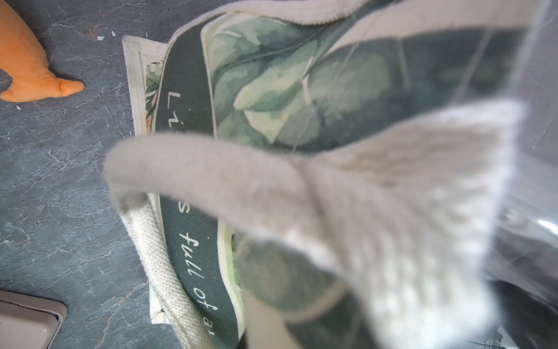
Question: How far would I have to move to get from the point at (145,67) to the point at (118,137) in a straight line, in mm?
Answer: 87 millimetres

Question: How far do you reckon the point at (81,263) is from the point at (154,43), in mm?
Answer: 275 millimetres

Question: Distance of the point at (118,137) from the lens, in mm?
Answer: 241 millimetres

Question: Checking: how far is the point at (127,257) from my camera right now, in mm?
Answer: 264 millimetres

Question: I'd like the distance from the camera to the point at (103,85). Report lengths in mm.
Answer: 228 millimetres

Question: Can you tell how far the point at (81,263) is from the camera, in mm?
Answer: 248 millimetres

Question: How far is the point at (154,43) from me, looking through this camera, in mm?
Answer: 238 millimetres

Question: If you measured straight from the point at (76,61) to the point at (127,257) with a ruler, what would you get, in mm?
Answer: 231 millimetres

